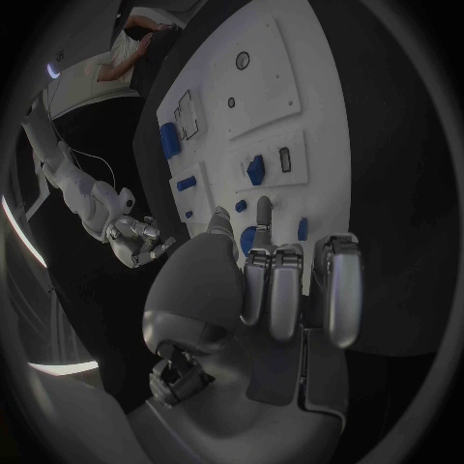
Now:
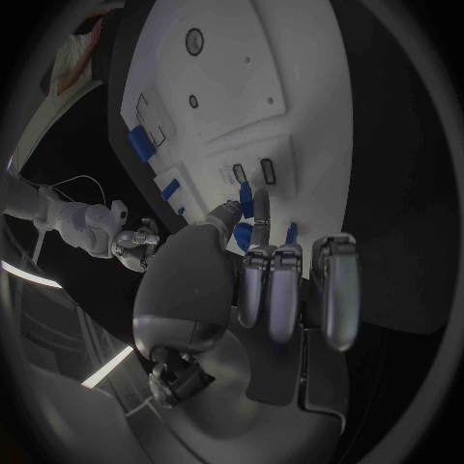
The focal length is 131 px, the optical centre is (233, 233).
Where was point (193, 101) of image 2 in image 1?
[231, 102]
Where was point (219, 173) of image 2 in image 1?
[240, 166]
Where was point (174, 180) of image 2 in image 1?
[192, 177]
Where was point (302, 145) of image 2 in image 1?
[311, 138]
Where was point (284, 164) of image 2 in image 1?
[298, 152]
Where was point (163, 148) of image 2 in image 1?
[189, 147]
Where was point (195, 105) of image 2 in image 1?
[232, 105]
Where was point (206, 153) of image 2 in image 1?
[230, 150]
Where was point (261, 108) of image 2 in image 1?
[283, 108]
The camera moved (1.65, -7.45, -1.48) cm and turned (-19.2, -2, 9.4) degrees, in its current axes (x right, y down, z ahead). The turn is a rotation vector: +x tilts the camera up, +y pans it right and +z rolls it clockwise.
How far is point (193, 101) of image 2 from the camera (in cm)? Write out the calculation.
In image 1: (231, 102)
Lens distortion: too large to triangulate
Depth by eye ≈ 10.9 cm
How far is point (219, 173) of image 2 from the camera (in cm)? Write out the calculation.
In image 1: (240, 166)
Lens distortion: too large to triangulate
Depth by eye ≈ 16.4 cm
